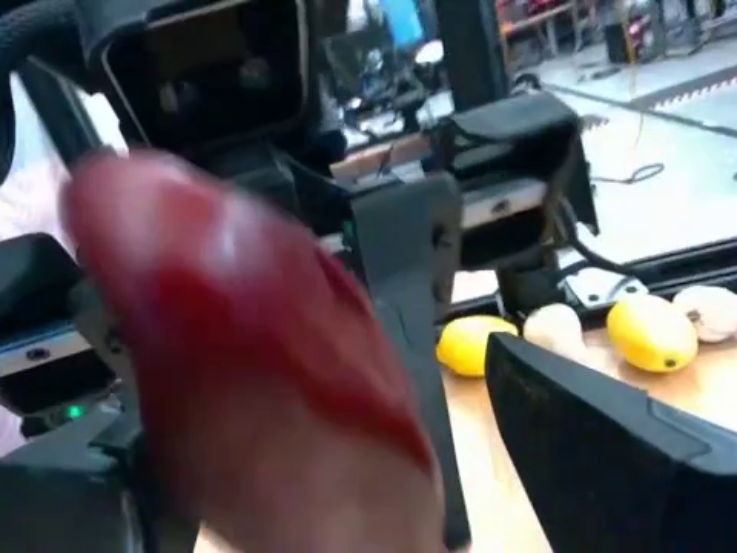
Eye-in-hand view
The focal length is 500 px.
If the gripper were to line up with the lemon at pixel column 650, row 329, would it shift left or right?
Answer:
right
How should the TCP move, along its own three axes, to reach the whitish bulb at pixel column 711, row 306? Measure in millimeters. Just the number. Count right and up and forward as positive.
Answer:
[284, -92, 235]
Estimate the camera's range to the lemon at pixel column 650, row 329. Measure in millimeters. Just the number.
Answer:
359
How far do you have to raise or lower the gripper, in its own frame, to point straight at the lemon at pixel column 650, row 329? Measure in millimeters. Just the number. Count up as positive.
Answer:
-107
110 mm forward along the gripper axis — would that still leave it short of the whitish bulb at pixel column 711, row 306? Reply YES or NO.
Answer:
YES
